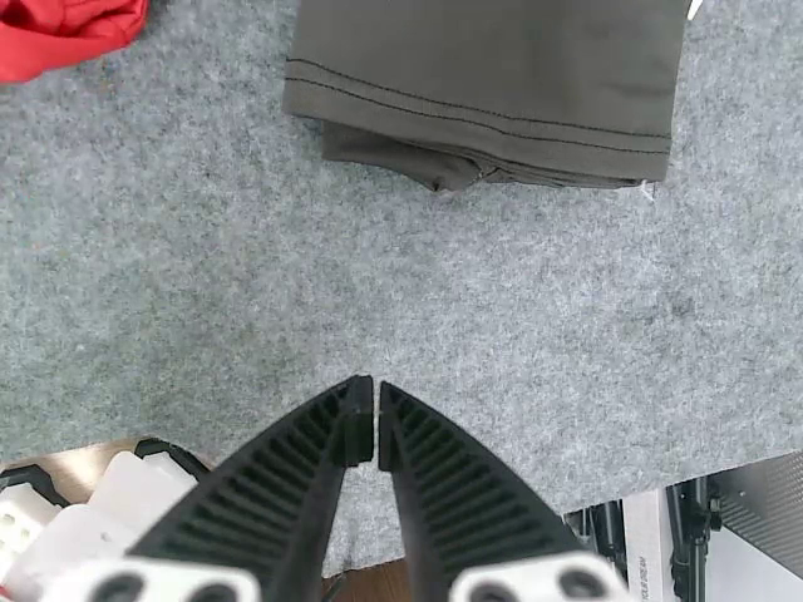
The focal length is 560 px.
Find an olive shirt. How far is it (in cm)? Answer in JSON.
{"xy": [502, 64], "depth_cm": 22.5}
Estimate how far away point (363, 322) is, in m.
0.258
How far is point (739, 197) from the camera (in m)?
0.288
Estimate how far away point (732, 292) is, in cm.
29.9
